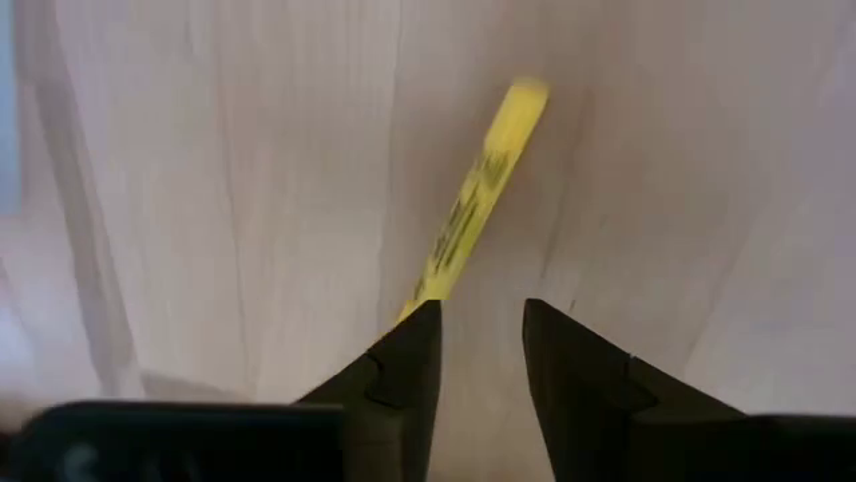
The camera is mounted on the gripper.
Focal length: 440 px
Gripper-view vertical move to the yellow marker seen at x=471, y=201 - Up
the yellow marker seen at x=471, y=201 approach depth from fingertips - 17 millimeters
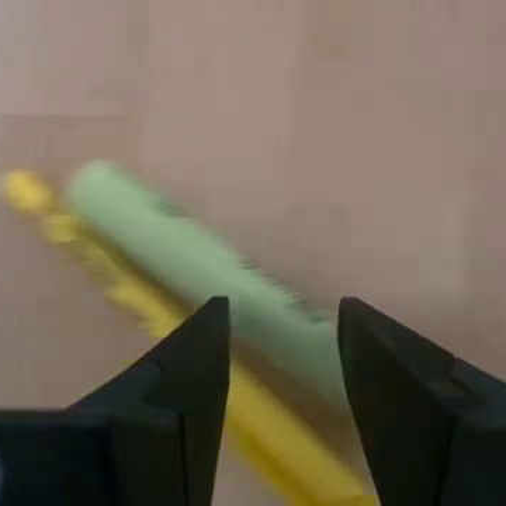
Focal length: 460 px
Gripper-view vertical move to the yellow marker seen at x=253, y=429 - Down
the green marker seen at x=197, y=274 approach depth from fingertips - 13 millimeters
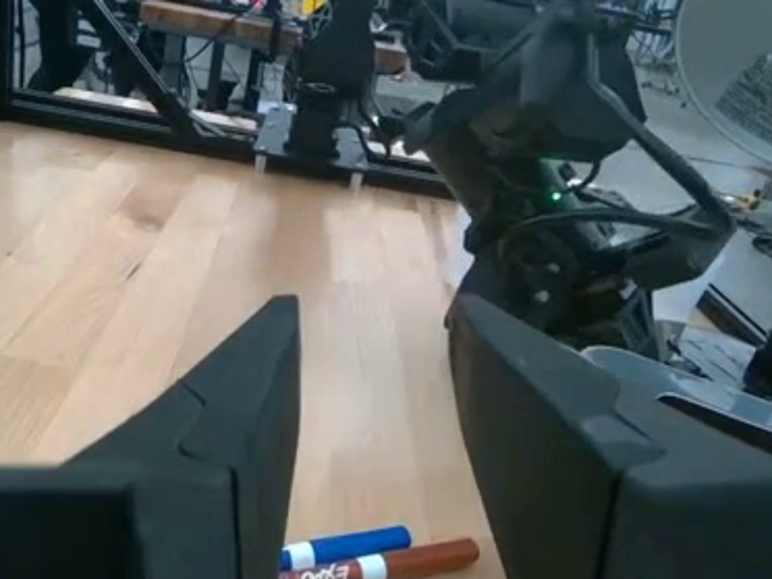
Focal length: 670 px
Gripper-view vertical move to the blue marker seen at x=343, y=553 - Down
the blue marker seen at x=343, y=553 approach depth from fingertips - 124 millimeters
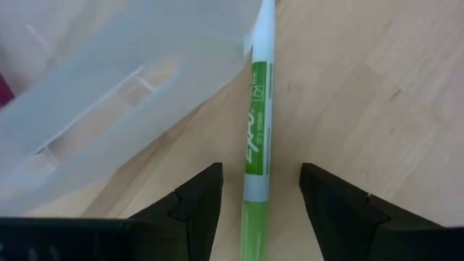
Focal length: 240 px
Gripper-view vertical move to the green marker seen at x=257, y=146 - Up
